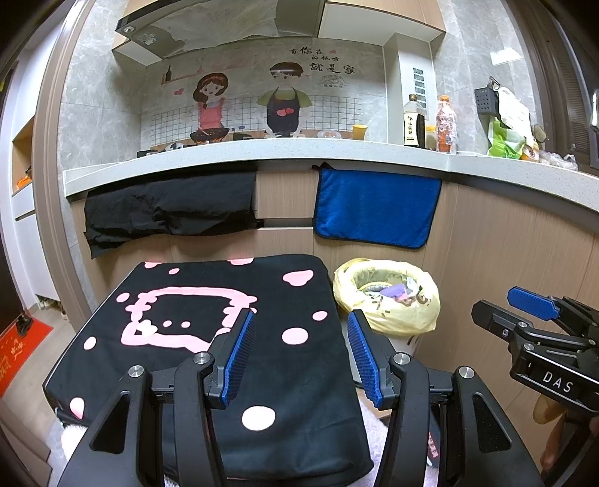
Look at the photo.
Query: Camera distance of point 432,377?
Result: Approximately 7.0 centimetres.
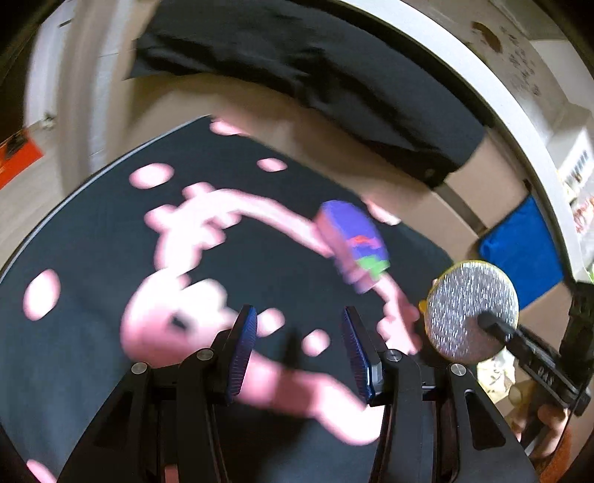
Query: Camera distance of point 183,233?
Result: Approximately 18.8 centimetres.
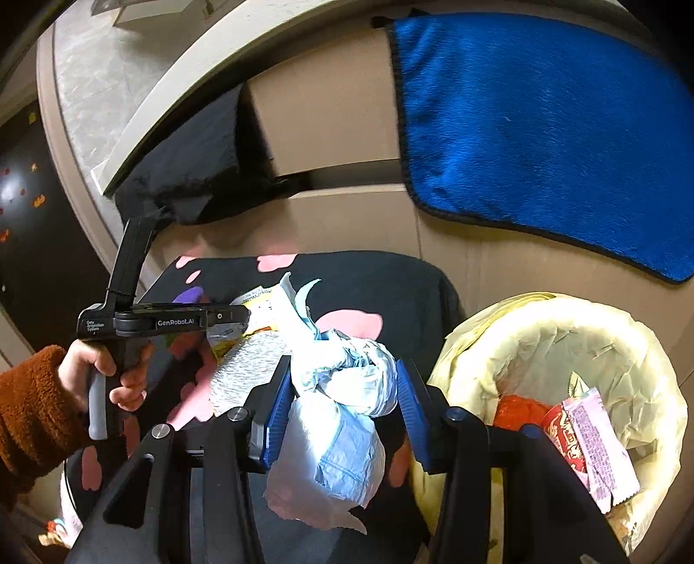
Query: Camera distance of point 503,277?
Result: Approximately 24.3 centimetres.
